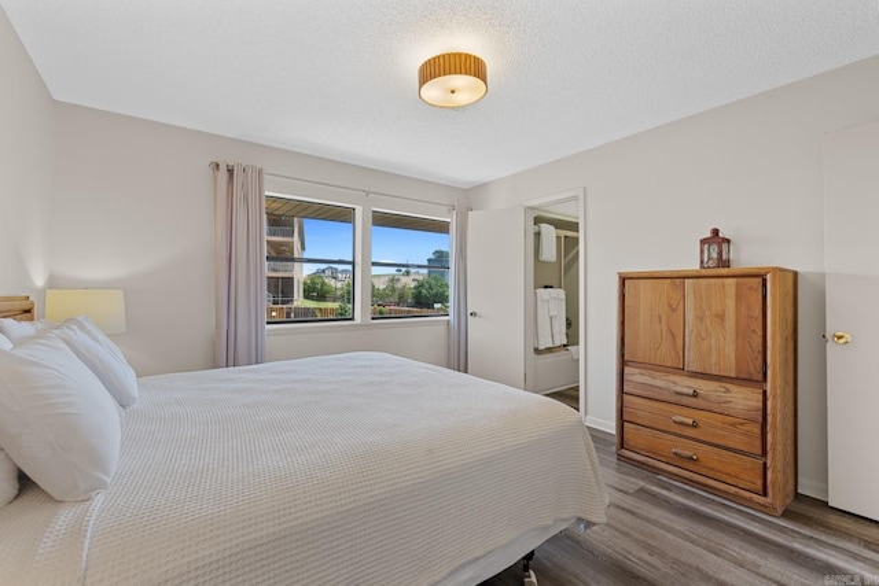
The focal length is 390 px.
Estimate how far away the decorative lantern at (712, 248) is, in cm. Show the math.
Edges: (714, 227), (714, 268)
Real size ≈ 27.6 cm
Apparent size = 268 − 227 = 41 px
Distance from the camera = focal length × real size / apparent size = 390 × 27.6 / 41 = 262.5 cm
